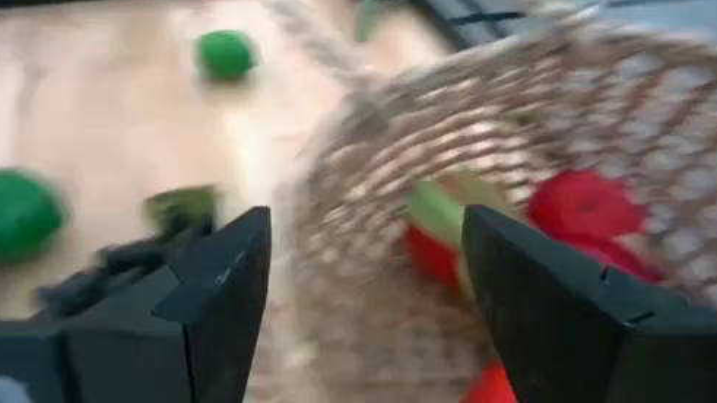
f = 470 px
forward gap from fingertips along the gripper's pointing direction to the basket at (644, 104): 0.16 m
the basket at (644, 104) horizontal side vs hand: right
